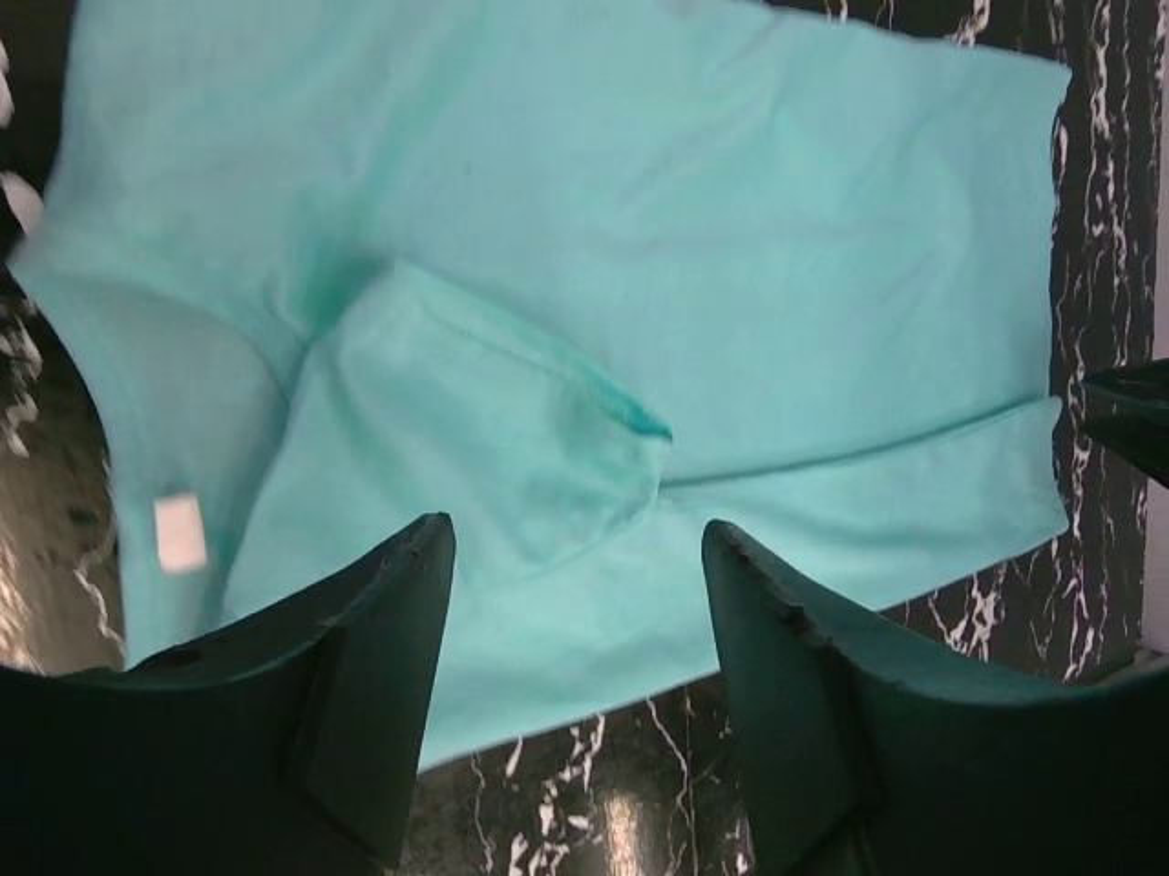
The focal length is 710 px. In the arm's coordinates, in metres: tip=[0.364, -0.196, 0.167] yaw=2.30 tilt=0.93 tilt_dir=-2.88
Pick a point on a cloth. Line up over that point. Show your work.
Cloth: pixel (590, 278)
Going straight down, the gripper lands at: (382, 470)
Error right in the picture ≈ 0.092 m
Error up in the picture ≈ 0.082 m
Picture right, in the arm's axes = (cos(yaw), sin(yaw)) = (cos(2.30), sin(2.30)) = (-0.666, 0.746)
Picture up, in the arm's axes = (-sin(yaw), cos(yaw)) = (-0.746, -0.666)
Move = error right * picture right + error up * picture up = 0.092 * (-0.666, 0.746) + 0.082 * (-0.746, -0.666) = (-0.122, 0.014) m
Goal = tip + move = (0.364, -0.196) + (-0.122, 0.014) = (0.242, -0.182) m
Length of the move = sqrt((-0.122)^2 + 0.014^2) = 0.123 m
Already lined up (within 0.02 m)? 0.123 >= 0.02, so no
